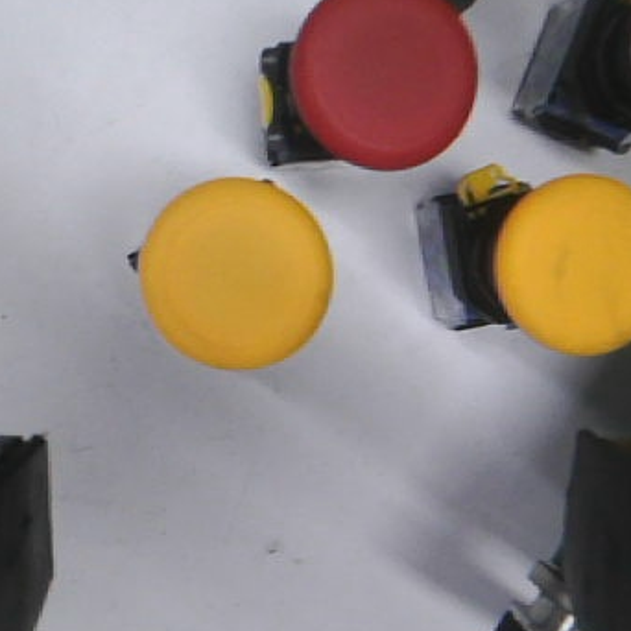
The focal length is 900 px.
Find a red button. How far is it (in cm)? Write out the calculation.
Position in the image: (384, 61)
Endpoints: (302, 31), (467, 114)
Size in the image = √((467 − 302)² + (114 − 31)²) = 185 px
True size ≈ 3.7 cm
Depth = focal length × true size ÷ size in the image = 900 × 3.7 ÷ 185 = 18.0 cm
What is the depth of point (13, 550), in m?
0.10
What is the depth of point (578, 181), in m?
0.19
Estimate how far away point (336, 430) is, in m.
0.26
